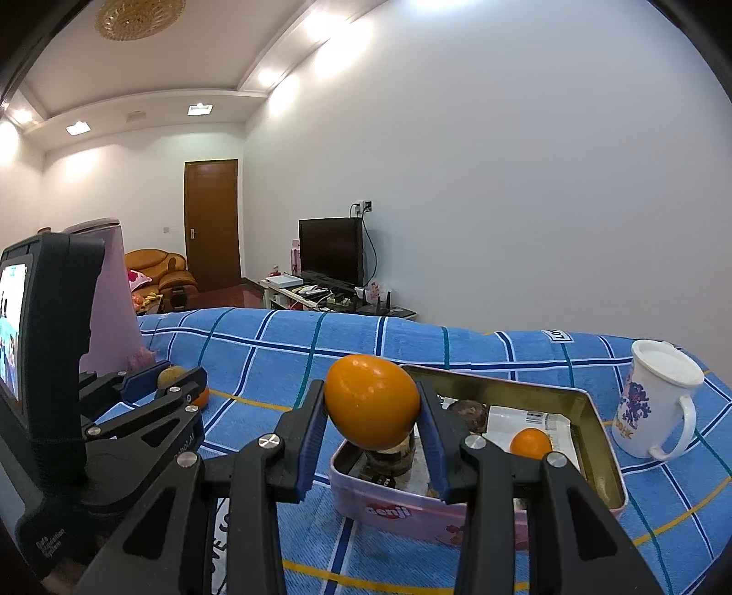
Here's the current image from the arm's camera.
From where the picture was taken, the pink tin box at <395, 511> is about 138mm away.
The width of the orange at <372, 399> is 39mm.
The distance separating the pink tin box at <395, 511> and the orange at <372, 399> is roughly 97mm.
